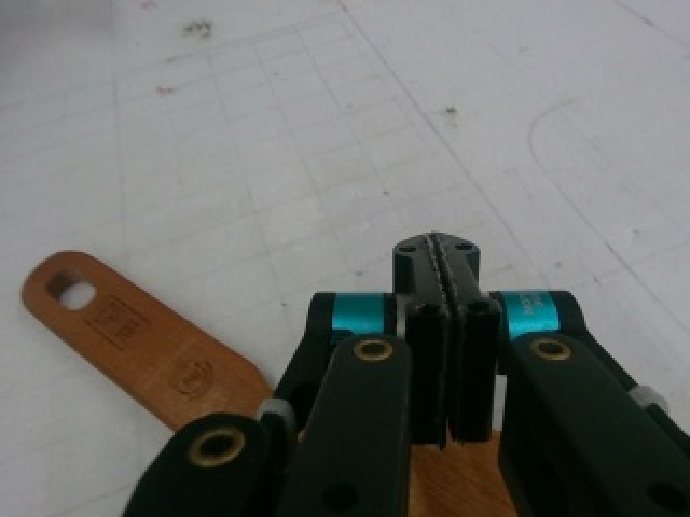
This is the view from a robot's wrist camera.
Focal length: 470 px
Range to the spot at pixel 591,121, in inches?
6.9 inches

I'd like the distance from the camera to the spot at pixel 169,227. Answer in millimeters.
175 millimeters

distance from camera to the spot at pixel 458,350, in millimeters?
73 millimeters

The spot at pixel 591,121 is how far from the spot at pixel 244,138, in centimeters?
14.1 centimeters

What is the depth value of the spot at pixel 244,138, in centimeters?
20.0 centimeters

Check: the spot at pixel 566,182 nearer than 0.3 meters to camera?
yes

